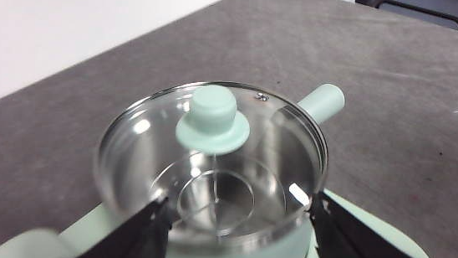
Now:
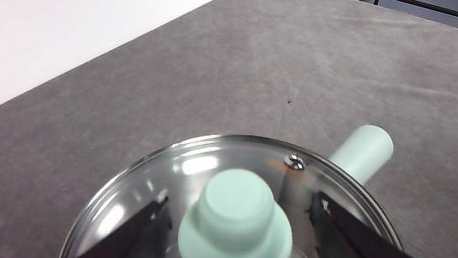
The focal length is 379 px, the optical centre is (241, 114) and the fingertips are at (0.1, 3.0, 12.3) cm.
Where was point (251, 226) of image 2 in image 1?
[221, 114]
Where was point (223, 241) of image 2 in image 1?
[204, 124]
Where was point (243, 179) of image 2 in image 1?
[218, 89]
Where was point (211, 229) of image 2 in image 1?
[196, 117]
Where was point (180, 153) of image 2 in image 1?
[182, 94]
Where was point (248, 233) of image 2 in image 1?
[218, 116]
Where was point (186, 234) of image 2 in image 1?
[181, 127]
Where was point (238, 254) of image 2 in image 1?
[213, 135]
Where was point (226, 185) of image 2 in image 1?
[207, 92]
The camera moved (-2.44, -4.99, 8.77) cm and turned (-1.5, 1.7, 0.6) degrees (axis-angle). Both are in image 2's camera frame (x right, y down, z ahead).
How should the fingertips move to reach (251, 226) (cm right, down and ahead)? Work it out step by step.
In image 1: (221, 114)
Lens distortion: small
Without the rotation = (221, 114) rotated by (1.5, -1.7, -0.6) degrees = (210, 104)
Disparity in y = 104 − 226 = -122 px
Pixels from centre = 104 − 114 = -10 px
Depth = (focal length × move down − pixels from centre × move ahead) ÷ disparity = (379 × (-4.99) − (-10) × 8.77) ÷ (-122) = (-1891.21 − (-87.7)) ÷ (-122) = -1803.51 ÷ (-122) = 14.8 cm
Right of the camera = (x − centre x) × depth ÷ focal length = (251 − 241) × 14.8 ÷ 379 = 0.4 cm
Down from the camera = (y − centre y) × depth ÷ focal length = (226 − 114) × 14.8 ÷ 379 = 4.4 cm
From the fingertips = (right, down, depth) − fingertips = (0.4, 4.4, 14.8) − (0.1, 3.0, 12.3) = (0.3, 1.4, 2.5) cm
Between the fingers? no
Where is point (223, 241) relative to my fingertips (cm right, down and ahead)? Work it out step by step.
In image 1: (204, 124)
Lens distortion: small
Without the rotation = (204, 124) rotated by (1.5, -1.7, -0.6) degrees = (193, 115)
Disparity in y = 115 − 241 = -126 px
Pixels from centre = 115 − 114 = 1 px
Depth = (focal length × move down − pixels from centre × move ahead) ÷ disparity = (379 × (-4.99) − 1 × 8.77) ÷ (-126) = (-1891.21 − 8.77) ÷ (-126) = -1899.98 ÷ (-126) = 15.1 cm
Right of the camera = (x − centre x) × depth ÷ focal length = (223 − 241) × 15.1 ÷ 379 = -0.7 cm
Down from the camera = (y − centre y) × depth ÷ focal length = (241 − 114) × 15.1 ÷ 379 = 5.1 cm
From the fingertips = (right, down, depth) − fingertips = (-0.7, 5.1, 15.1) − (0.1, 3.0, 12.3) = (-0.8, 2.1, 2.8) cm
Between the fingers? no
